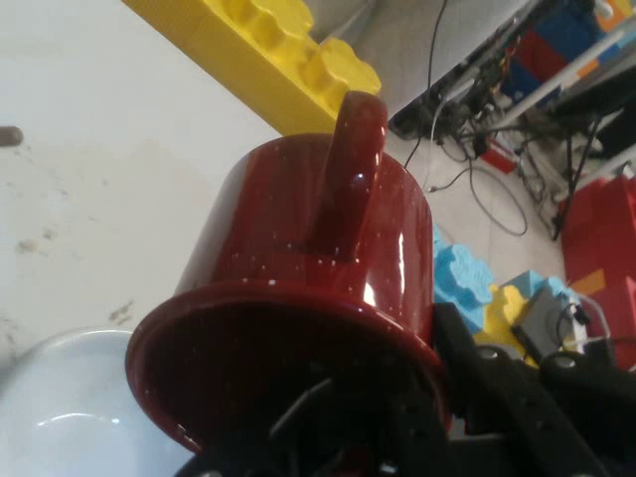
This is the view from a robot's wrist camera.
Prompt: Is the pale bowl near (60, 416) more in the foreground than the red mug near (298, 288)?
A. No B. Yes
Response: A.

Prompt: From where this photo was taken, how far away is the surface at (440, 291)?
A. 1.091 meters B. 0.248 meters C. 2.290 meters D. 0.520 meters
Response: A.

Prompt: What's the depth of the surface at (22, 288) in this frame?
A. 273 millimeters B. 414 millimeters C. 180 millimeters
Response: B.

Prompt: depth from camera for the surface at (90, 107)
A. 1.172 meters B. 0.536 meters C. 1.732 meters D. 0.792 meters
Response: B.

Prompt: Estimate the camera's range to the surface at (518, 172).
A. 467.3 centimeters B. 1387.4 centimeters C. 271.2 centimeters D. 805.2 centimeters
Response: C.

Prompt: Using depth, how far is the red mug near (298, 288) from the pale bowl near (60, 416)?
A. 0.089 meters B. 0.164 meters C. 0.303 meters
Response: C.

